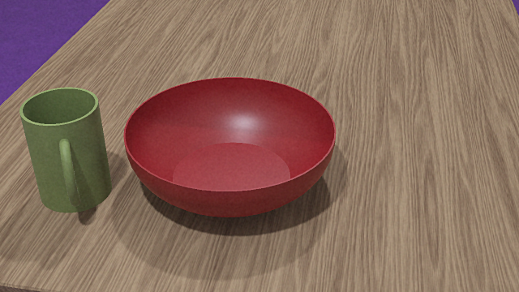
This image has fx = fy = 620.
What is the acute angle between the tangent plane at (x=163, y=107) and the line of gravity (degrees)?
13
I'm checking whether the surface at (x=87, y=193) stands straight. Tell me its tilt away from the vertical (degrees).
0
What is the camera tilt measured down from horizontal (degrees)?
34
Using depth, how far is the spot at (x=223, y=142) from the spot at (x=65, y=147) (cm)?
22.5
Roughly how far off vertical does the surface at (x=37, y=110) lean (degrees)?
0
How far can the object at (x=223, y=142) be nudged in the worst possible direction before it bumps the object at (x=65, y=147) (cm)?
2.1
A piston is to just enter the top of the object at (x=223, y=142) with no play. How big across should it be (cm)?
22.7
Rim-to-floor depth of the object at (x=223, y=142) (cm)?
6.7
